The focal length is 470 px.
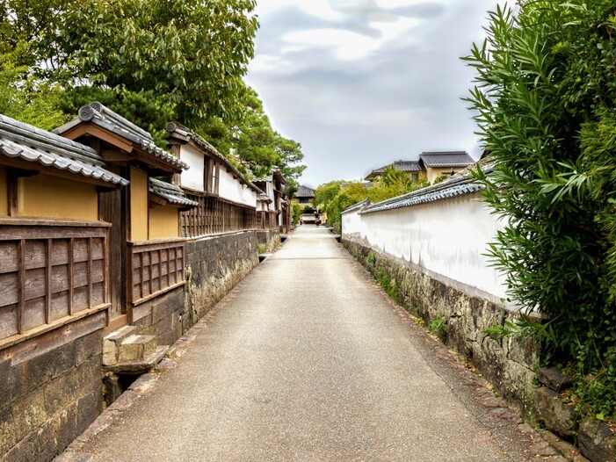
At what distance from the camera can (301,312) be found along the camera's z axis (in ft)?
38.9

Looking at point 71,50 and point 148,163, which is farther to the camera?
point 71,50

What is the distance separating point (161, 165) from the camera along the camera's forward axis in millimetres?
7413

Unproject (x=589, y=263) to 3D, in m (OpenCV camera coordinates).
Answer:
(2.44, 0.29, 4.06)

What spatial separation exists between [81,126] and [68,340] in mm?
2766

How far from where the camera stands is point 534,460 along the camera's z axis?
4264mm

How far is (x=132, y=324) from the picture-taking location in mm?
7215

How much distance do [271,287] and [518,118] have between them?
12.4 m

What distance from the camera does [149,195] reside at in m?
8.19

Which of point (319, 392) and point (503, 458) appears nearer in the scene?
point (503, 458)

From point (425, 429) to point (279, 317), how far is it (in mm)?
6487

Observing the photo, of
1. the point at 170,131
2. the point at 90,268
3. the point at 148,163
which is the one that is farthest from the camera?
the point at 170,131

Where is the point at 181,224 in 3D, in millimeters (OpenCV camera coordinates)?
(-2968, -154, 10993)

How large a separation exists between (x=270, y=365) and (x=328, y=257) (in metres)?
18.9

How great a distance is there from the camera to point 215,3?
14712 mm

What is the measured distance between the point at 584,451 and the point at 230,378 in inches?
179

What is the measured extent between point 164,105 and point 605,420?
11950 millimetres

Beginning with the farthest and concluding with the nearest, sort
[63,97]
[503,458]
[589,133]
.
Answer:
[63,97]
[503,458]
[589,133]

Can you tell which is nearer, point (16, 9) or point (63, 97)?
point (63, 97)

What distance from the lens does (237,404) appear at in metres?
5.87

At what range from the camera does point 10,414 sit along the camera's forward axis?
4.07 m

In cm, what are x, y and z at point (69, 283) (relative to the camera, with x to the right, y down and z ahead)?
(-266, 58, 525)

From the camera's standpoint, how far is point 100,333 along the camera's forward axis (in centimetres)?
608
